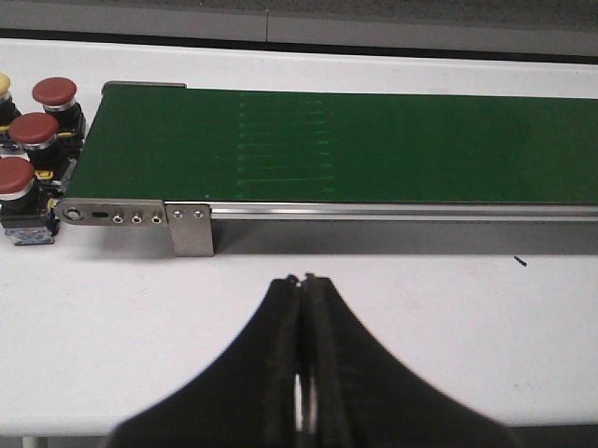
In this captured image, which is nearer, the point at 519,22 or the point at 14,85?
the point at 14,85

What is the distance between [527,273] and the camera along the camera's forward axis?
0.416 metres

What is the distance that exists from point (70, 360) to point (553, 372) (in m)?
0.363

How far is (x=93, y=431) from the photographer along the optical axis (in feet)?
1.018

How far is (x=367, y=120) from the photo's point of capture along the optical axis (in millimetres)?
437

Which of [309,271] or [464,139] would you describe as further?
[464,139]

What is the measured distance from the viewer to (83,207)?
0.345m

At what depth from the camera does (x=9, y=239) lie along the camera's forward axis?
0.388m

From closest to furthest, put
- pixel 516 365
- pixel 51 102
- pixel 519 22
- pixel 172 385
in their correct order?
pixel 172 385, pixel 516 365, pixel 51 102, pixel 519 22

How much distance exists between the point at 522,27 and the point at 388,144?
0.362m

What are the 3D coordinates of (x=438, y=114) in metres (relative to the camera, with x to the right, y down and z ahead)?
(0.136, -0.087, 0.452)

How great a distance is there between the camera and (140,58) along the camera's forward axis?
1.956 feet

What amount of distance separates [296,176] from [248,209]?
0.050 m

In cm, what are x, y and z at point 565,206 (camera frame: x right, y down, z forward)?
(22.0, 0.3, 38.2)

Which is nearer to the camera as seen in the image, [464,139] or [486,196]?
[486,196]

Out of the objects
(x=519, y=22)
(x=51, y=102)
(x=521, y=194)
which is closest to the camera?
(x=521, y=194)

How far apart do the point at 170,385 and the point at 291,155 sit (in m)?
0.203

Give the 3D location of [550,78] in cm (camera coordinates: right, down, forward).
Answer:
(34.4, -17.1, 63.4)

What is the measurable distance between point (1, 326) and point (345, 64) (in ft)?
1.596

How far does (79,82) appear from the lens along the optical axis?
0.554m

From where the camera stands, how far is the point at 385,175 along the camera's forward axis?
0.388 meters

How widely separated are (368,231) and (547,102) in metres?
0.236

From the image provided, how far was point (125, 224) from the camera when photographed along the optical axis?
35.9cm
